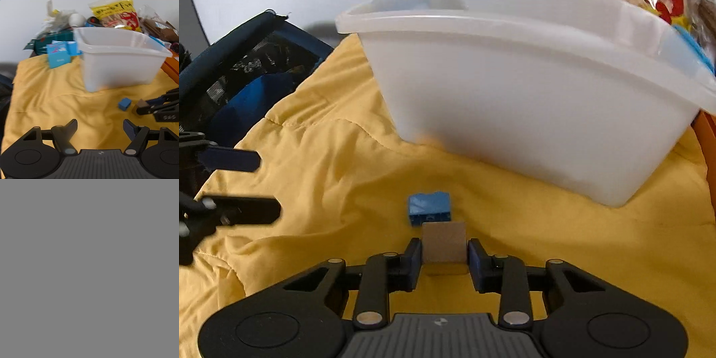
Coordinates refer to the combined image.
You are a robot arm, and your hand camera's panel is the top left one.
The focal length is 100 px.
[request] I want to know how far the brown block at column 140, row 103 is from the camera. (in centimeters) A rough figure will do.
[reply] 23cm.
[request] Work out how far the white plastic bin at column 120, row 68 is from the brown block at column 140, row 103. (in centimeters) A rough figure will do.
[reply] 10cm.
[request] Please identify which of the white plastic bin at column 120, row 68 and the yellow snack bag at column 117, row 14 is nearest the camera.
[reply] The white plastic bin.
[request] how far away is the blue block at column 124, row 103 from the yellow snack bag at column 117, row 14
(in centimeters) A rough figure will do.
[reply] 50cm.
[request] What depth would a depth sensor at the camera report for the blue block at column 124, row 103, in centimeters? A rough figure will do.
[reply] 25cm.
